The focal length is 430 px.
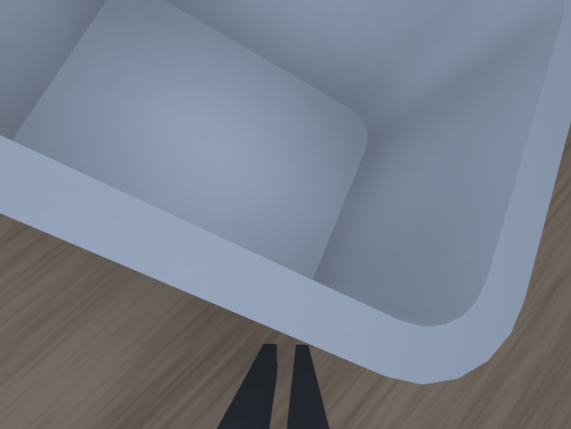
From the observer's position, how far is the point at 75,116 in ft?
0.403

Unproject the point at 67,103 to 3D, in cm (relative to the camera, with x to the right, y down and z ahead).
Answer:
(-6.0, -3.1, 12.3)

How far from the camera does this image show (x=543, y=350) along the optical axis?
0.506 feet

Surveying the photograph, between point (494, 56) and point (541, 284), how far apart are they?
110 millimetres

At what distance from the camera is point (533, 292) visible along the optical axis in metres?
0.157

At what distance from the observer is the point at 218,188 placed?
0.130 m

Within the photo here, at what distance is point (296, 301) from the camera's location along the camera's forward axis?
0.165 feet

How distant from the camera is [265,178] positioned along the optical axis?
5.27 inches

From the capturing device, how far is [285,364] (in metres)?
0.130

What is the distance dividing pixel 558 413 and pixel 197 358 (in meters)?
0.134

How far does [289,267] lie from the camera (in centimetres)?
13.2

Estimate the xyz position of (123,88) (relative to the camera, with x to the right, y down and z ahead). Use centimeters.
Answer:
(-4.7, -3.6, 12.7)

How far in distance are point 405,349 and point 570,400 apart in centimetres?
14.8

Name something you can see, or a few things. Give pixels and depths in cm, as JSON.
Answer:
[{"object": "bin", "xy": [281, 153], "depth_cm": 13.6}]

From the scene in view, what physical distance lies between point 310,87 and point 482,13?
2.55 inches
